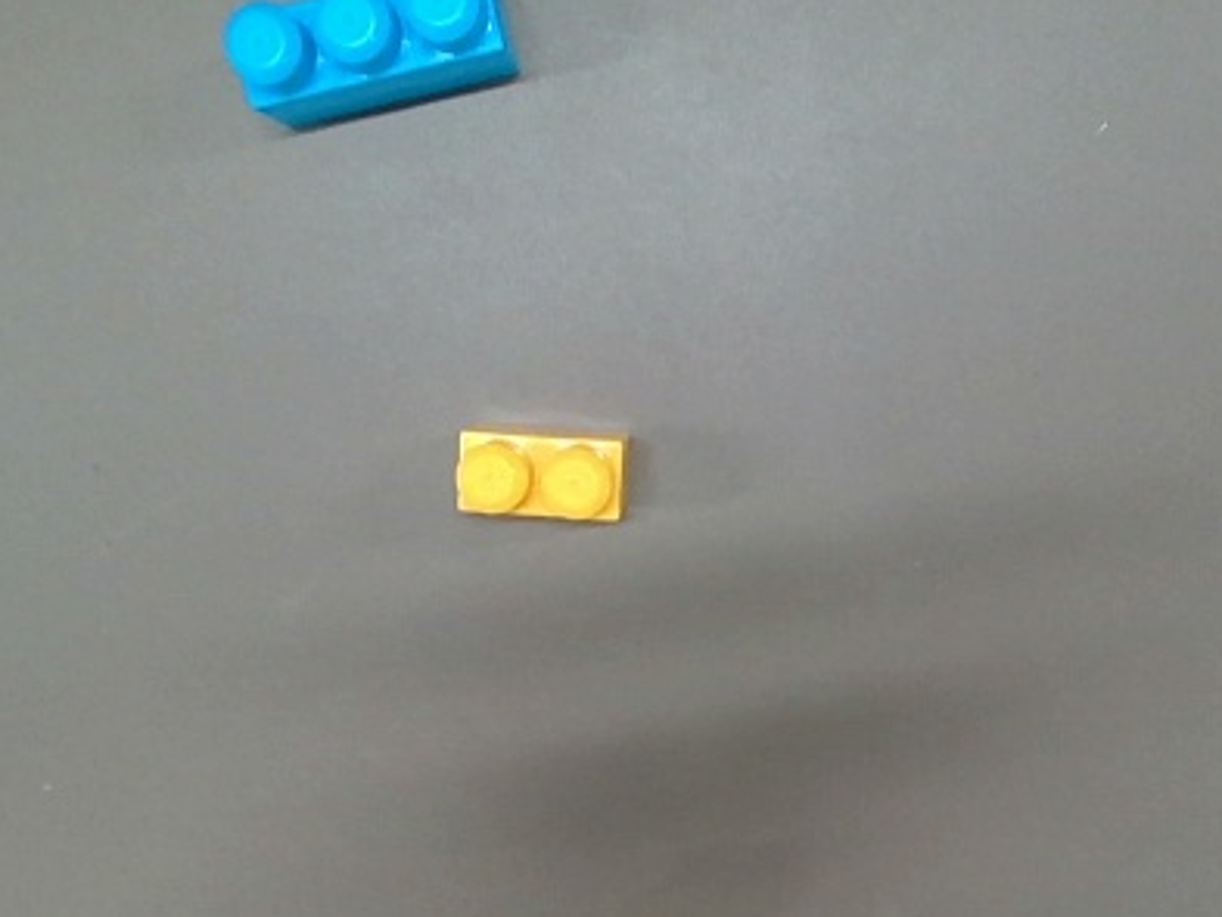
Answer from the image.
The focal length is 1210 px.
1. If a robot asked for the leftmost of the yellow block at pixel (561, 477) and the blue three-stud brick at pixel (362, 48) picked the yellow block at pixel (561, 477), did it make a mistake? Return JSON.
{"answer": "yes"}
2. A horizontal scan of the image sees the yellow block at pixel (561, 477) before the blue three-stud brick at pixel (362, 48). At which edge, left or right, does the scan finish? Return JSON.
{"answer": "left"}
